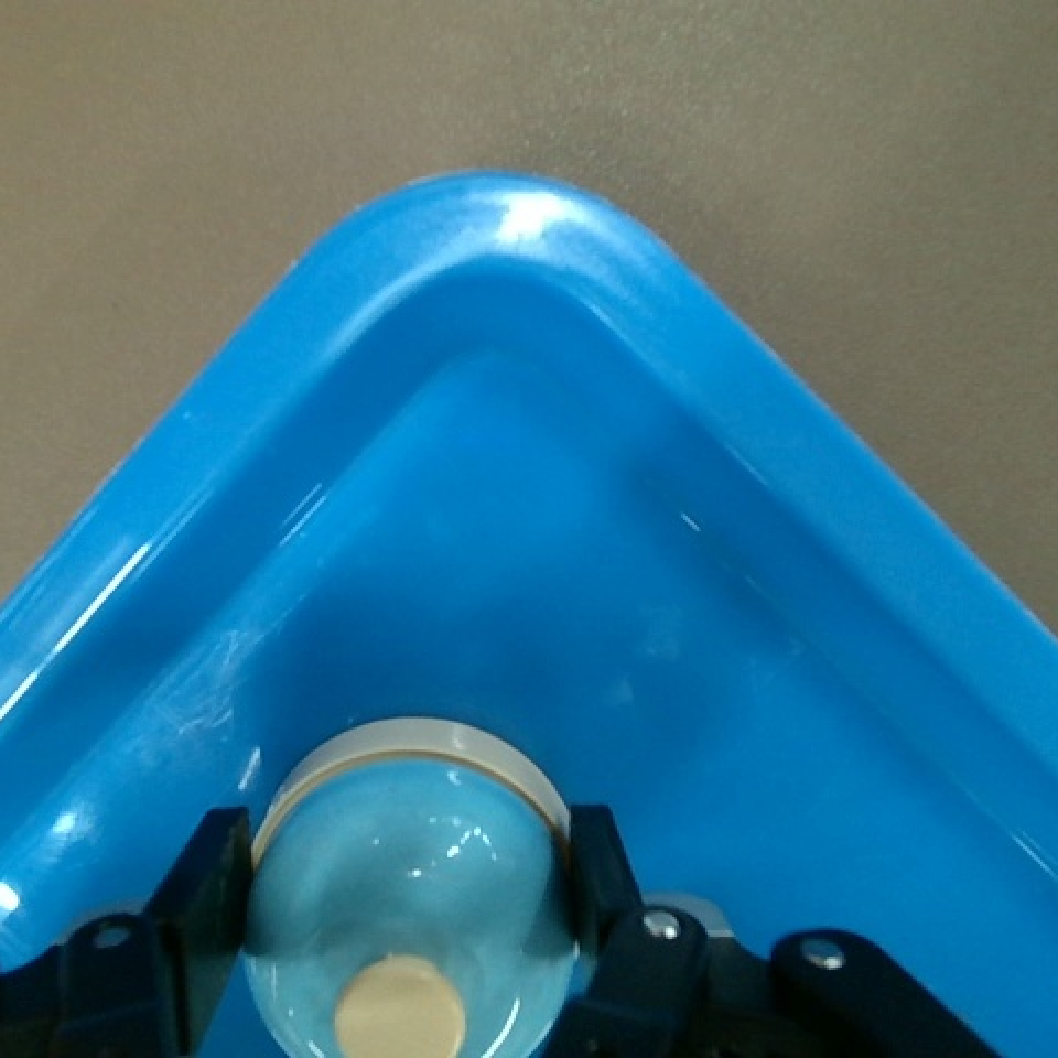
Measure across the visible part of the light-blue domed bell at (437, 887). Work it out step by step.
Real size ~ 4.9 cm
Endpoints: (252, 887), (569, 887)
Size in pixels = 569 - 252 = 317 px
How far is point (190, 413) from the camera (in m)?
0.122
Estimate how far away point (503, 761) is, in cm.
14.1
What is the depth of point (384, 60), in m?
0.145
